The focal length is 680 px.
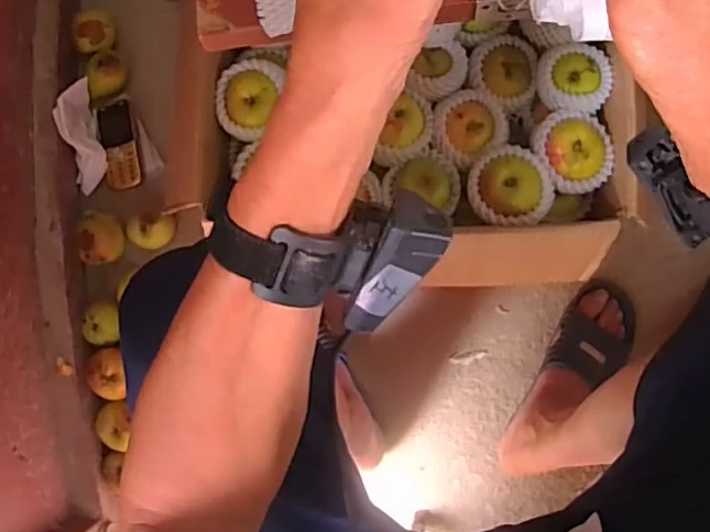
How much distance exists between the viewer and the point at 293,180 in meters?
0.265

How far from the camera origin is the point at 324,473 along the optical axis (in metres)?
0.426

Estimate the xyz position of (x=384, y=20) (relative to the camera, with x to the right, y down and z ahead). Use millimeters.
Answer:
(11, -91, 239)

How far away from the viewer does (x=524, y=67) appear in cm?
65.7

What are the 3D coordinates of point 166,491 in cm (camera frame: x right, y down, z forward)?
(-9.5, 11.7, 31.9)

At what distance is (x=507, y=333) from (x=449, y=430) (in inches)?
5.66

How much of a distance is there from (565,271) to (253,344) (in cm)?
42.4

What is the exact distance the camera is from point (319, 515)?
427 mm

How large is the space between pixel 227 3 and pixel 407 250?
0.258 m

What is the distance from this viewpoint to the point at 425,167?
0.653 metres

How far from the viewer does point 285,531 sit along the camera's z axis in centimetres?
42.3

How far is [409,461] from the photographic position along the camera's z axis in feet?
2.770

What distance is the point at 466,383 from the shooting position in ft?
2.751

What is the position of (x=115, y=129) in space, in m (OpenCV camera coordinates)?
(-0.320, -0.169, 0.846)

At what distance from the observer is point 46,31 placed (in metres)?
0.829
